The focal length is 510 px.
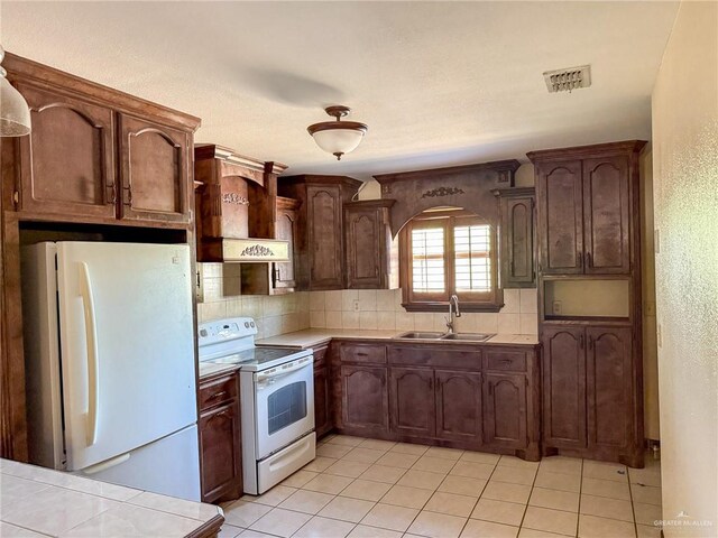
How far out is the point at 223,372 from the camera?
326 centimetres

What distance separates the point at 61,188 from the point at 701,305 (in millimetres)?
2262

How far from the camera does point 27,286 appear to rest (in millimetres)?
2002

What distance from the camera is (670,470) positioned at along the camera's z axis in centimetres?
230

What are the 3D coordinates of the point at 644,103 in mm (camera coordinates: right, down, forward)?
(1533, -888, 2756)

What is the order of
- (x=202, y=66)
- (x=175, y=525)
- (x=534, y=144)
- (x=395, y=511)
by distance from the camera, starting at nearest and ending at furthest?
(x=175, y=525)
(x=202, y=66)
(x=395, y=511)
(x=534, y=144)

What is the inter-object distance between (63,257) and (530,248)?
3.30 metres

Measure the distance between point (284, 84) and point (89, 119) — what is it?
0.84m

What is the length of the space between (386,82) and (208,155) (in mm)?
1699

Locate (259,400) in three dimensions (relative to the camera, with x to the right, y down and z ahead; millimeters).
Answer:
(-656, 871, 3393)

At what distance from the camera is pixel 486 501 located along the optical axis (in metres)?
3.20

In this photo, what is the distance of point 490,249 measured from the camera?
15.0 feet

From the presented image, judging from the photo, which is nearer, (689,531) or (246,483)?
(689,531)

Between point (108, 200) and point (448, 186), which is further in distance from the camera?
point (448, 186)

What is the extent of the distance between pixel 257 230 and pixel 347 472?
1991mm

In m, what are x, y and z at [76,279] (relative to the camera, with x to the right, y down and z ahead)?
(-1.09, 0.04, 1.99)

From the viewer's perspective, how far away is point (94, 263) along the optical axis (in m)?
2.06

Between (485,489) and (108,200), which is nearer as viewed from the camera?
(108,200)

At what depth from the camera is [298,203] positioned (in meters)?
4.65

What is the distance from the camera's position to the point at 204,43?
192 centimetres

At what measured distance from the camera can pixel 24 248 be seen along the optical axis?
6.65ft

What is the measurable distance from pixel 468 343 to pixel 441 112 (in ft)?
6.22

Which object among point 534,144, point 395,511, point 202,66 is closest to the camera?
point 202,66
